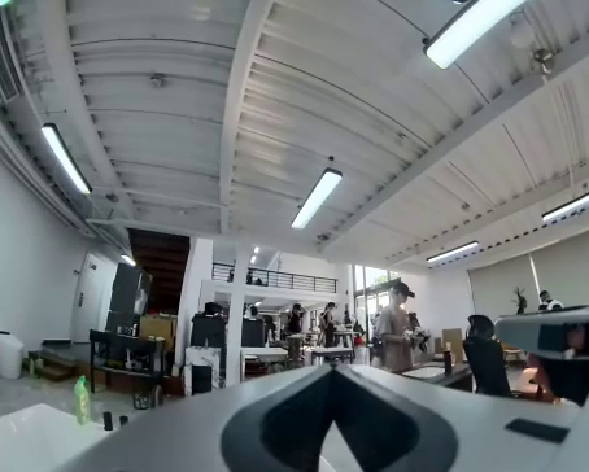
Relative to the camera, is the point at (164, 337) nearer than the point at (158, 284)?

Yes.

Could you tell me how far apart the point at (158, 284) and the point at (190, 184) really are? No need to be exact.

2.6 m.

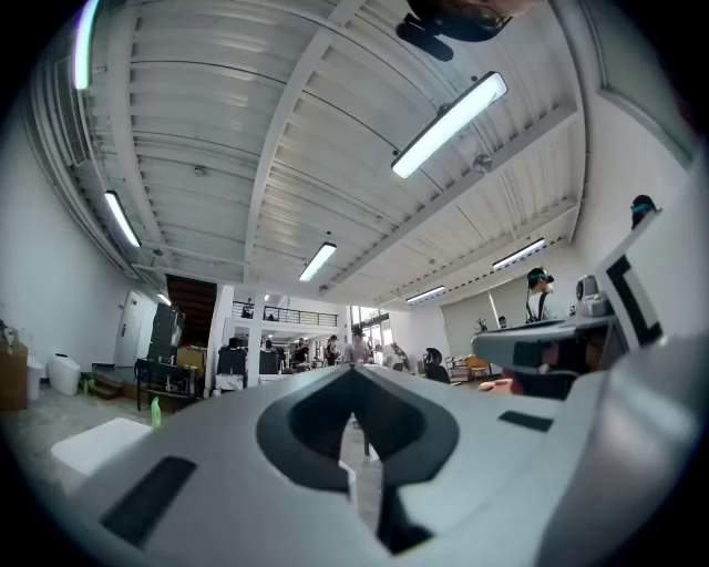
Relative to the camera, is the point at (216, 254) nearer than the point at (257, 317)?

Yes.

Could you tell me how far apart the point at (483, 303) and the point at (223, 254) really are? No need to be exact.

6.6 m.

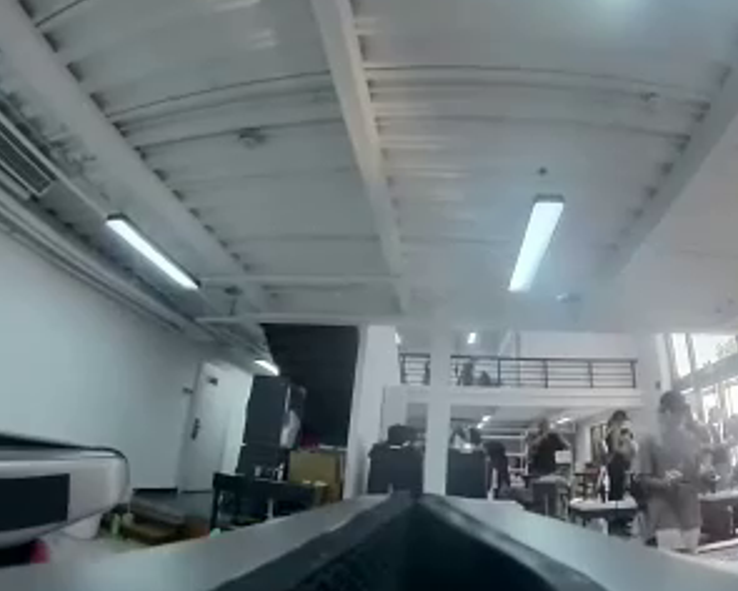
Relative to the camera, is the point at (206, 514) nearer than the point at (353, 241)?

No.

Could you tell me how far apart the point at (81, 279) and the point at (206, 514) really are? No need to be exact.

2.9 m.

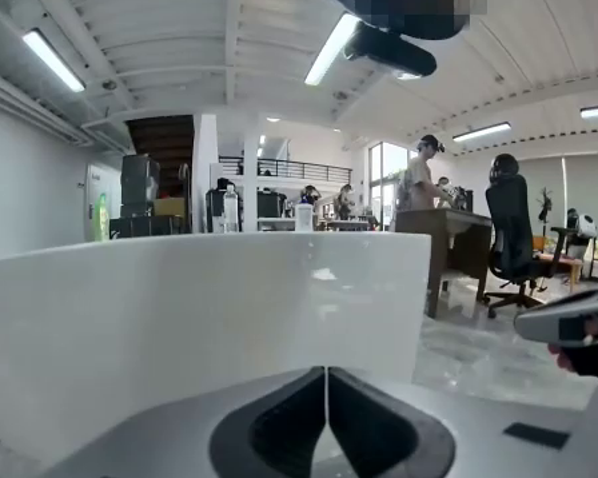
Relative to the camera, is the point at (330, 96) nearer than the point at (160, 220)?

No.

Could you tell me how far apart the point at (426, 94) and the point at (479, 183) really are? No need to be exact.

2.9 m.

